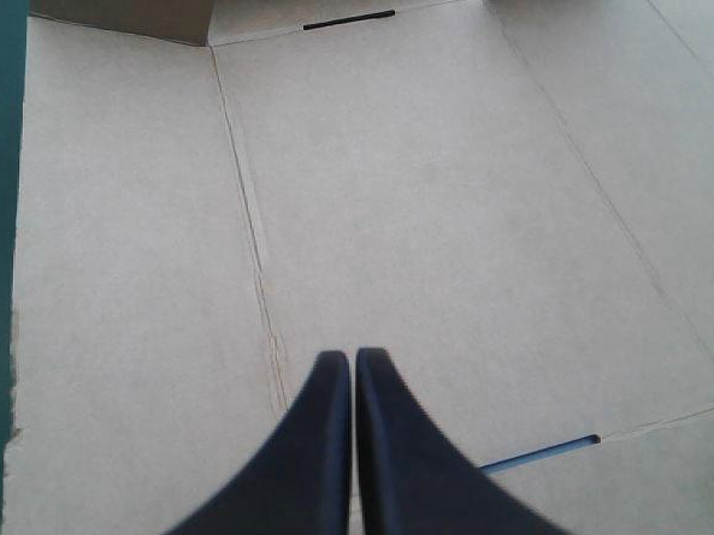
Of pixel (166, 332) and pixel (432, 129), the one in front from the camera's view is pixel (166, 332).
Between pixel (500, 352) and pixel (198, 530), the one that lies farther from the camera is pixel (500, 352).
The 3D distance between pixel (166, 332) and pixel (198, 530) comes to 11.1 inches.
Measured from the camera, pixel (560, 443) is 12.3 inches away.
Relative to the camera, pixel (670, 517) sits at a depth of 11.6 inches.
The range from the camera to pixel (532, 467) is 12.0 inches.
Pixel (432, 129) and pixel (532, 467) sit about 8.9 inches from each other.
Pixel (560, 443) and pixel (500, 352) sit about 2.1 inches from each other.
